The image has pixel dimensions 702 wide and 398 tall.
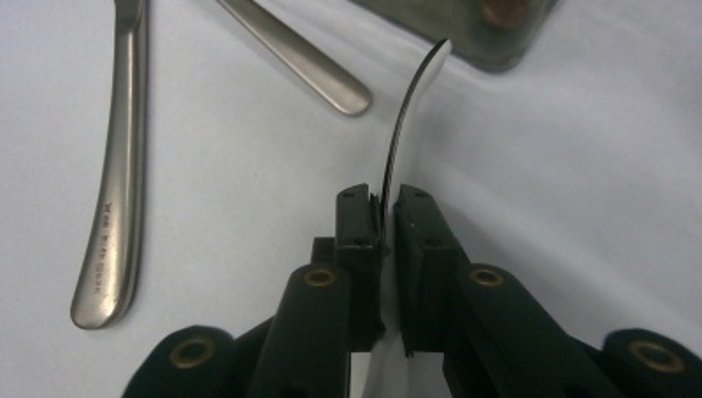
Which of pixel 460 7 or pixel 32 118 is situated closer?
pixel 460 7

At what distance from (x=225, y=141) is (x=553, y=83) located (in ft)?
0.380

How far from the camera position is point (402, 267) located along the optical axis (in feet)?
0.282

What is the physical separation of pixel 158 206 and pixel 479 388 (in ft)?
0.372

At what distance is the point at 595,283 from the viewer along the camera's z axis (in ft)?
0.375

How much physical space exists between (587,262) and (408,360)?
0.067 metres

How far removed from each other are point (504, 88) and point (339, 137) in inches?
2.34

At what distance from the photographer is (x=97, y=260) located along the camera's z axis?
122mm

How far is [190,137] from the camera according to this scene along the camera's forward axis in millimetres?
135

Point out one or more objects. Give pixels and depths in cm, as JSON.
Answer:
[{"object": "white bench", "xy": [585, 163], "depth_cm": 12.4}, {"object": "thin metal utensil", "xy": [409, 120], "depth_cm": 12.5}]

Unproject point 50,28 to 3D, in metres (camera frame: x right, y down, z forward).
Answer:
(-0.123, -0.070, 0.152)

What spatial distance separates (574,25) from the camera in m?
0.138

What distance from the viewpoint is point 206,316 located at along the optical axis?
11.9 centimetres

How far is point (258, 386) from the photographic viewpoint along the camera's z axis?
1.88 inches

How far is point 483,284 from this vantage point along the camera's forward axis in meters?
0.068

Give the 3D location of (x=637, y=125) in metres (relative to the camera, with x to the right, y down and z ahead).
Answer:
(0.094, -0.024, 0.126)

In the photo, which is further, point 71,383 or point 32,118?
point 32,118
